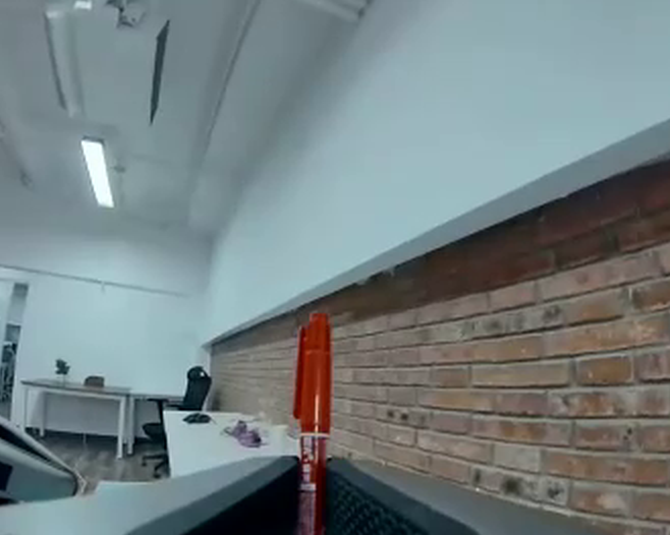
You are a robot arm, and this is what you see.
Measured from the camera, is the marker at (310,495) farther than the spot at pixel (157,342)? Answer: No
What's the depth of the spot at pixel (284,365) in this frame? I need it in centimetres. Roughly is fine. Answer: 156 centimetres
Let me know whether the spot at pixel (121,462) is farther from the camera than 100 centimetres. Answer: Yes
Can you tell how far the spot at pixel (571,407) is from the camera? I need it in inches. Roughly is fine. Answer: 18 inches
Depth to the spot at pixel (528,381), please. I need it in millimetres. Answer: 531 millimetres
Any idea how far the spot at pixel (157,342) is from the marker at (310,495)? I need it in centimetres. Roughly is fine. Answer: 407 centimetres
